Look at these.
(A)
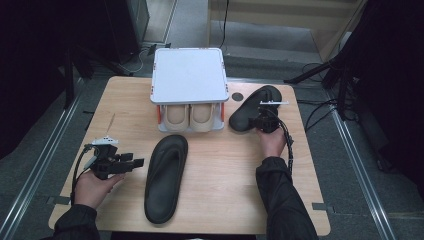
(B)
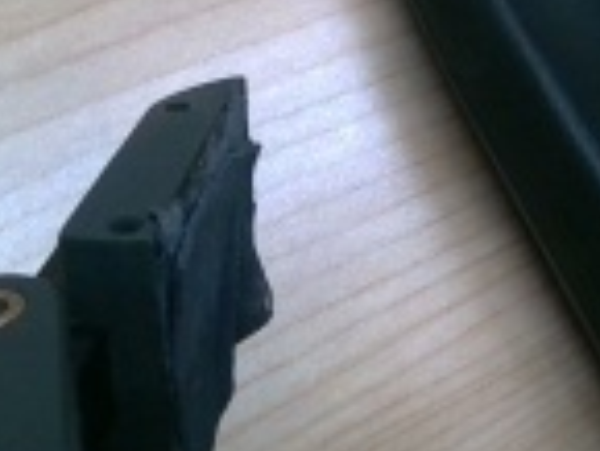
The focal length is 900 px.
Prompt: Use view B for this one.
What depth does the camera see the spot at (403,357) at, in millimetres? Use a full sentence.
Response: Measured from the camera, the spot at (403,357) is 146 millimeters away.

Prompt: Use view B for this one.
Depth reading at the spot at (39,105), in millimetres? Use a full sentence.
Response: The depth of the spot at (39,105) is 143 millimeters.

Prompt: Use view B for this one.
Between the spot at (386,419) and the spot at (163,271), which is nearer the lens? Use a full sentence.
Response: Of the spot at (386,419) and the spot at (163,271), the one nearer the lens is the spot at (163,271).

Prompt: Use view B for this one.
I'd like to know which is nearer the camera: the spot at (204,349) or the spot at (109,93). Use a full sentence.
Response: Of the spot at (204,349) and the spot at (109,93), the shallower in depth is the spot at (204,349).

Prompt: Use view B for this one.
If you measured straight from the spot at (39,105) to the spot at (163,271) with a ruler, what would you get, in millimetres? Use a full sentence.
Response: The direct distance between the spot at (39,105) and the spot at (163,271) works out to 78 millimeters.

